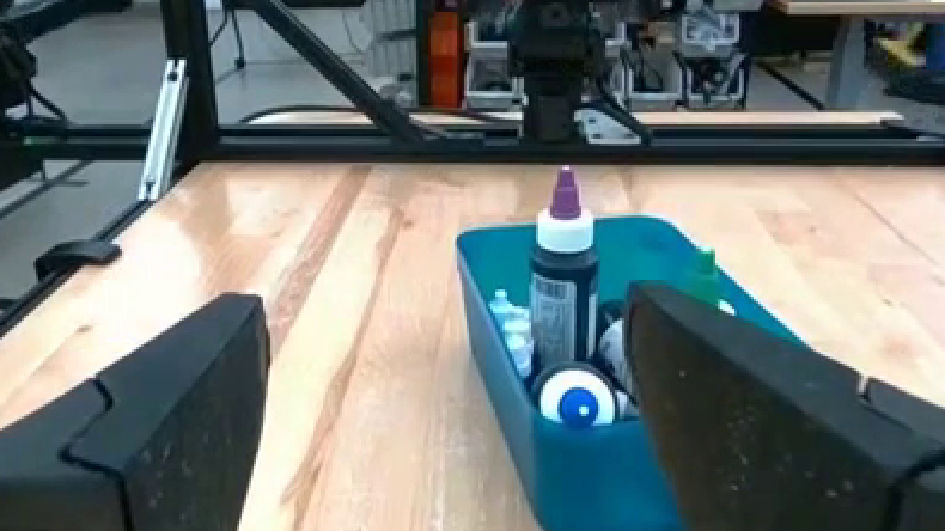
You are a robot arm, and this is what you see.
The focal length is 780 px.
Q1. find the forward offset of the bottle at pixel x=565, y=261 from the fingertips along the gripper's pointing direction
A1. Roughly 20.8 centimetres ahead of the tips.

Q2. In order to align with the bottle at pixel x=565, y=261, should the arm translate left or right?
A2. right

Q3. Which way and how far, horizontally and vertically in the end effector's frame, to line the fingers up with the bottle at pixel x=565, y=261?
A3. Go 7.3 centimetres right and 9.7 centimetres down.

